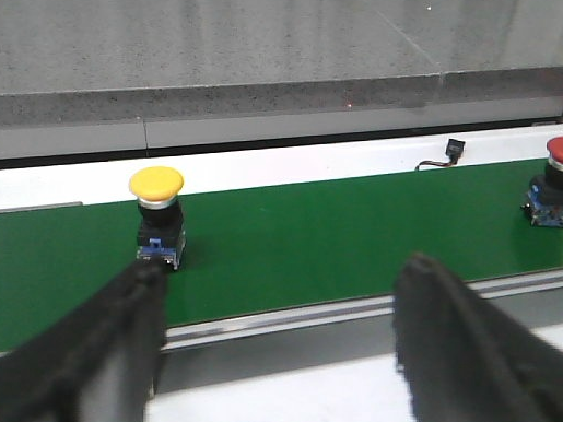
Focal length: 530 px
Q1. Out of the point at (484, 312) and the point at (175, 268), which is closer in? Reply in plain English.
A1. The closer one is the point at (484, 312).

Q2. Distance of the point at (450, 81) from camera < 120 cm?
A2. yep

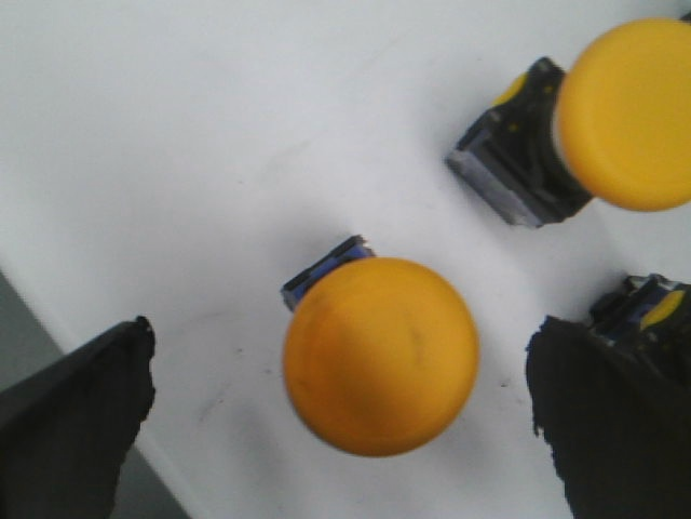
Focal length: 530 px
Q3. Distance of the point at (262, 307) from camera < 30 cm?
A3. yep

